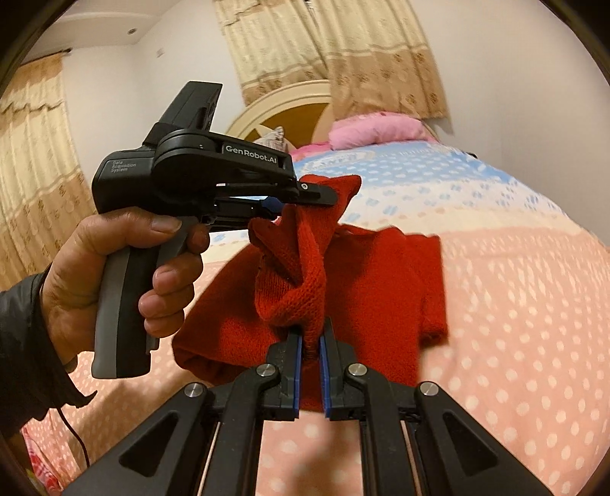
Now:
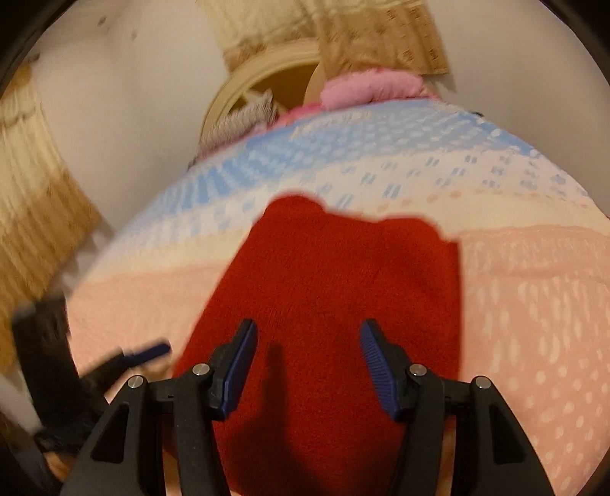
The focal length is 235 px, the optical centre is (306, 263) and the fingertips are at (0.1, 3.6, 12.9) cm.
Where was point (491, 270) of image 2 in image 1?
[465, 254]
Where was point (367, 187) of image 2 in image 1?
[370, 208]
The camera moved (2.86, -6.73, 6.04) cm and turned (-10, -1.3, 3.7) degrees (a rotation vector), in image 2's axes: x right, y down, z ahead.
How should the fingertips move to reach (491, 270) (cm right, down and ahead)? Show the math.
In image 1: (465, 254)
Lens distortion: too large to triangulate
Estimated depth ≈ 15.9 cm
Right of the camera ≈ 16.2 cm
Down from the camera ≈ 0.6 cm
From the fingertips = (right, down, depth) - fingertips = (16.2, 0.6, 15.9) - (0.1, 3.6, 12.9) = (16.1, -3.0, 3.0) cm
Would the fingertips close on that exact spot? no
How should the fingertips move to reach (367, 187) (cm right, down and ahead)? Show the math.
In image 1: (370, 208)
Lens distortion: small
Corrected for the turn = (370, 208) rotated by (10, 1.3, -3.7) degrees = (375, 157)
Parallax in y = 157 - 187 = -30 px
Pixels from centre = 157 - 263 = -106 px
Depth = (focal length · move down - pixels from centre · move ahead) / parallax = (235 · (-6.73) - (-106) · 6.04) / (-30) = (-1581.55 - (-640.24)) / (-30) = -941.31 / (-30) = 31.4 cm
Right of the camera ≈ 8.6 cm
Down from the camera ≈ -10.8 cm
From the fingertips = (right, down, depth) - fingertips = (8.6, -10.8, 31.4) - (0.1, 3.6, 12.9) = (8.5, -14.4, 18.5) cm
Would the fingertips close on that exact spot? no
